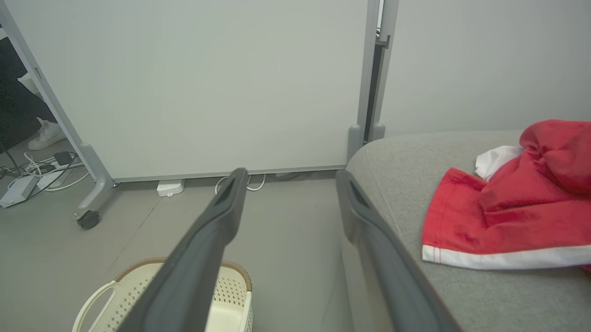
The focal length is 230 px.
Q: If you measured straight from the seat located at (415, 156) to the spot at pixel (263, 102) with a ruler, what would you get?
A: Best guess: 48.0 centimeters.
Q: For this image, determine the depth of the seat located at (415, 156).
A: Approximately 37.9 centimeters.
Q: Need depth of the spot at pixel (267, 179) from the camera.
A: I'd say 93.5 centimeters.
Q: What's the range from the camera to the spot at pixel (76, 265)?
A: That's 64.5 centimeters.
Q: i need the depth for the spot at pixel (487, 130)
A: It's about 76.0 centimeters away.
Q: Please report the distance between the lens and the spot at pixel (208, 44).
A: Estimated at 61.0 centimeters.
